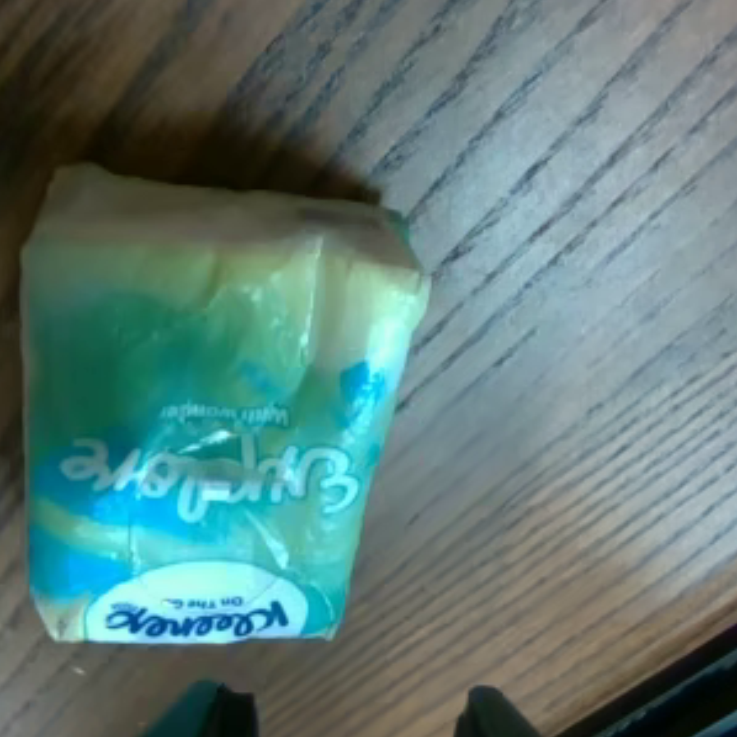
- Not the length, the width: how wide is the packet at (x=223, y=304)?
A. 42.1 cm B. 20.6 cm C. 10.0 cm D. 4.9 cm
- D. 4.9 cm
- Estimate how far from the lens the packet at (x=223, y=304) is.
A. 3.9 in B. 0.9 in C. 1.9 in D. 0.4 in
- A. 3.9 in
